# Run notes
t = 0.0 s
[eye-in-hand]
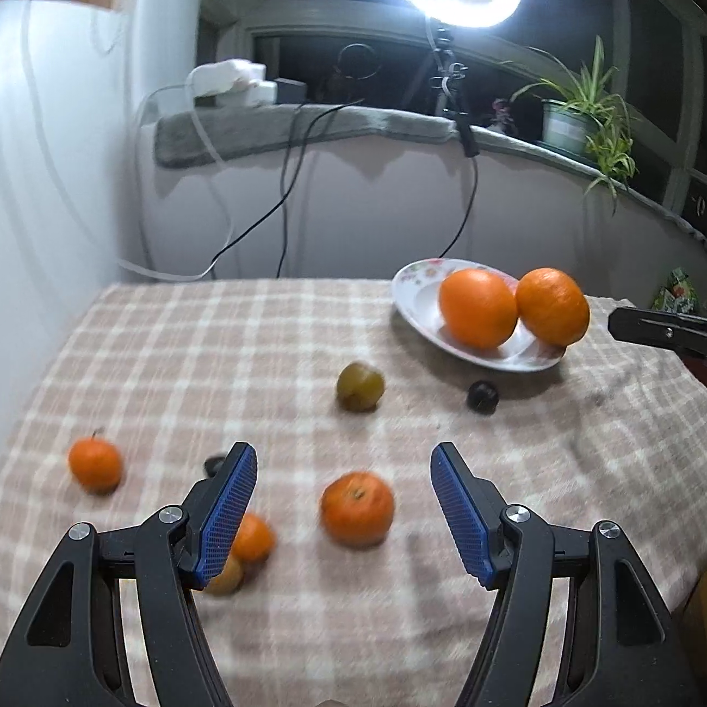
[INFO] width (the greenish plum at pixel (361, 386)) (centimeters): 3.2
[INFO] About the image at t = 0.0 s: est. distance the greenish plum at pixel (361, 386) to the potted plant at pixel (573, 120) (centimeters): 64.5
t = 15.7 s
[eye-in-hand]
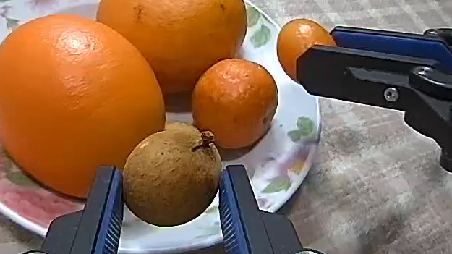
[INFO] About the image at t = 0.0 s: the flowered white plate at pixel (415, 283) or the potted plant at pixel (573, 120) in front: flowered white plate
